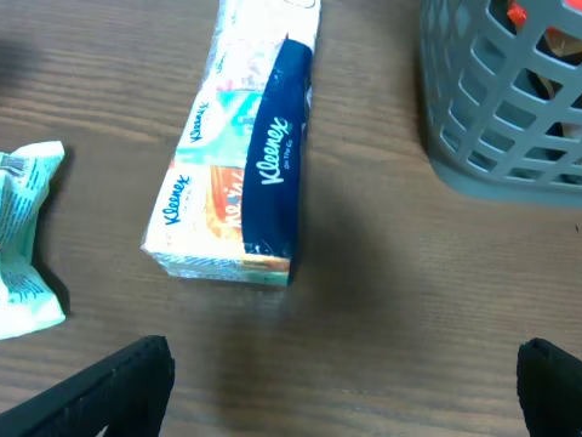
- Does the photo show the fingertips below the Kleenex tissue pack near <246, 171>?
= yes
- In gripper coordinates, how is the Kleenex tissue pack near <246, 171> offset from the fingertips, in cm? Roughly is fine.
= 5 left, 0 up, 13 forward
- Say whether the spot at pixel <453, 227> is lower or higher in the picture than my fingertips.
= higher
